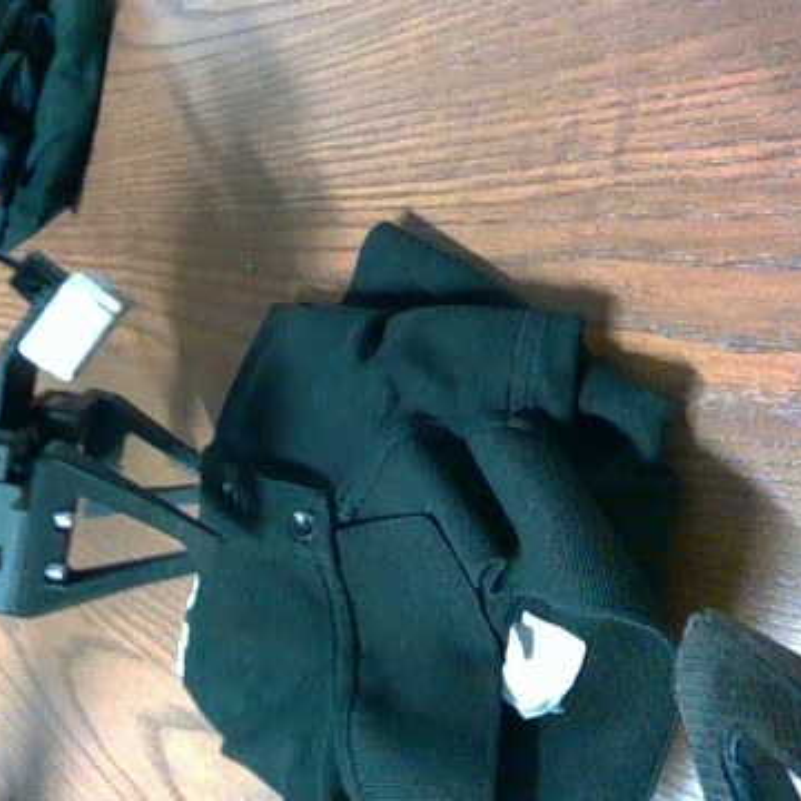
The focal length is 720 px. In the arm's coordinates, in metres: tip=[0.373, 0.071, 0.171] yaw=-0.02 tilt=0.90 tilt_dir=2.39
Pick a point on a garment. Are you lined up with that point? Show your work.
Garment: pixel (441, 481)
Where the gripper would land if lowered straight down: (722, 562)
Error right in the image: about -0.079 m
Error up in the image: about 0.025 m
Image right, in the arm's axes = (cos(yaw), sin(yaw)) = (cos(-0.02), sin(-0.02)) = (1.000, -0.020)
Image up, in the arm's axes = (-sin(yaw), cos(yaw)) = (0.020, 1.000)
Move = error right * image right + error up * image up = -0.079 * (1.000, -0.020) + 0.025 * (0.020, 1.000) = (-0.079, 0.027) m
Goal = tip + move = (0.373, 0.071) + (-0.079, 0.027) = (0.294, 0.098) m
Distance to move = sqrt((-0.079)^2 + 0.027^2) = 0.083 m
Lined up (within 0.02 m)? 0.083 >= 0.02, so no
